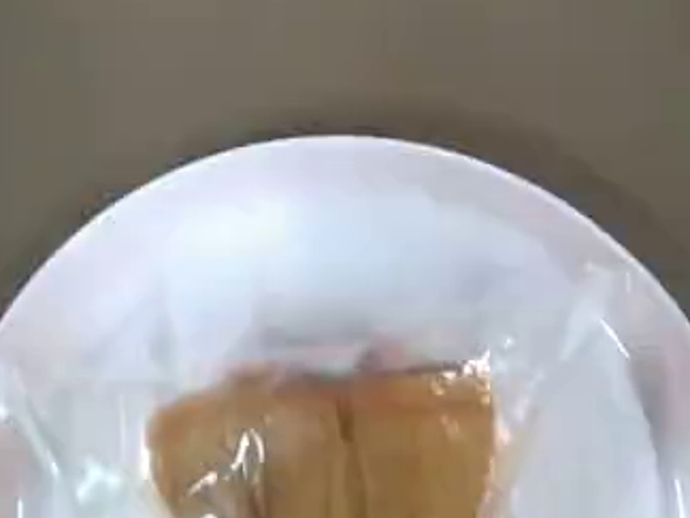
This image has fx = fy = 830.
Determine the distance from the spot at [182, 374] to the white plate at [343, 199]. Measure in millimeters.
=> roughly 59 mm
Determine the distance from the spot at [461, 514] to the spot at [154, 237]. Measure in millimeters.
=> roughly 96 mm
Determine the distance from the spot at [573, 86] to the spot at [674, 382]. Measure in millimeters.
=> roughly 74 mm
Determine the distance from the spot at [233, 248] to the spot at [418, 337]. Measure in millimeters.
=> roughly 49 mm
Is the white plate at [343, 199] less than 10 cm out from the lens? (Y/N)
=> N
